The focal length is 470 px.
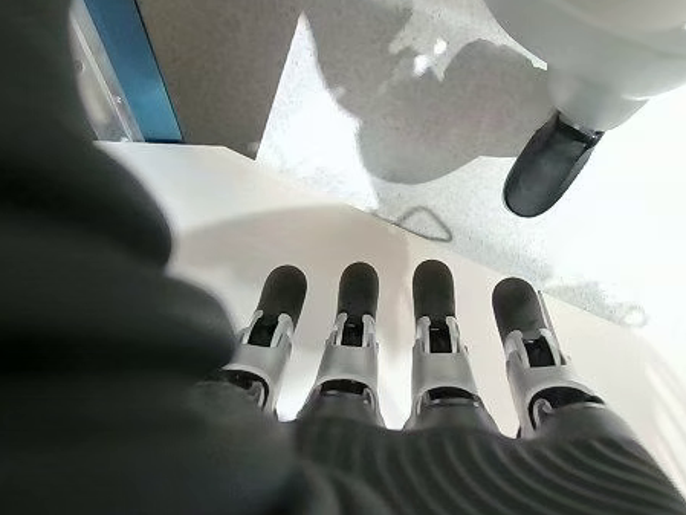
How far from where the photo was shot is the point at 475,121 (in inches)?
21.20

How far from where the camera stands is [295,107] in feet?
1.960

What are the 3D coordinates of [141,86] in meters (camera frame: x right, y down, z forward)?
(-0.166, -0.143, 0.421)

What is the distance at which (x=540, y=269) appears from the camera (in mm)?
569

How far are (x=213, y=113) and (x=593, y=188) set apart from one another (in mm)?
464

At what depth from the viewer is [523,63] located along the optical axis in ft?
1.654

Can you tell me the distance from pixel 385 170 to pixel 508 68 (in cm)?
17.2

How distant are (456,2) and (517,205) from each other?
0.727 feet

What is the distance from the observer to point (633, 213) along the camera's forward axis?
51.8 cm

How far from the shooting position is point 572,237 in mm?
546

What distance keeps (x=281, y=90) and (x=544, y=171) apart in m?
0.320

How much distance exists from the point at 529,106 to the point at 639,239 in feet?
0.623

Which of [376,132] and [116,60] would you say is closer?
[116,60]

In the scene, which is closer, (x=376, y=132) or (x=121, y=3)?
(x=121, y=3)

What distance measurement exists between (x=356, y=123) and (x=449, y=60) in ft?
0.411

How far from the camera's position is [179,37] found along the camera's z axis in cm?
61.0

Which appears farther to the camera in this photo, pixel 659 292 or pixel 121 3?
pixel 659 292

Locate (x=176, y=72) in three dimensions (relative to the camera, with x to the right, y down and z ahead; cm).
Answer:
(-20.5, -23.0, 62.6)

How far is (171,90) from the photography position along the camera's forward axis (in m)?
0.635

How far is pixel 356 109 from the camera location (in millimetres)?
575

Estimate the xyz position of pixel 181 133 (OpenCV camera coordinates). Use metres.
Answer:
(-0.158, -0.122, 0.493)
